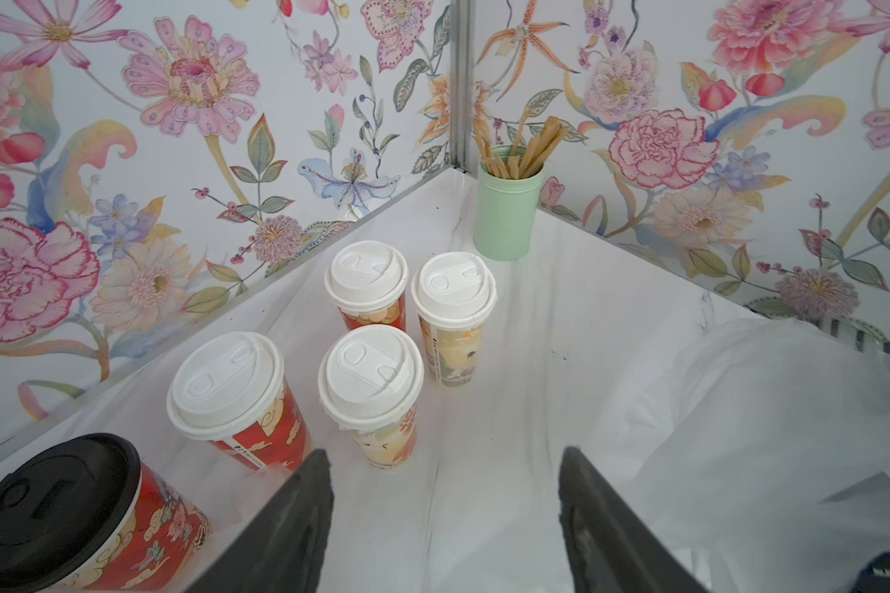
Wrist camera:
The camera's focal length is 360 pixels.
What's the approach distance from the fingertips to the black lid at pixel (51, 502)? No need to be exact. Answer: 0.08 m.
how to center the jaws on the black lid at pixel (51, 502)? left or right, up or down, how much
No need to be exact. Answer: Left: 0.26 m, down: 0.15 m.
Sideways adjustment for the milk tea cups at pixel (382, 441)? No need to be exact. Answer: Left: 0.06 m.
Report the depth value at the milk tea cups at pixel (382, 441). No need to be exact. Answer: 0.32 m.
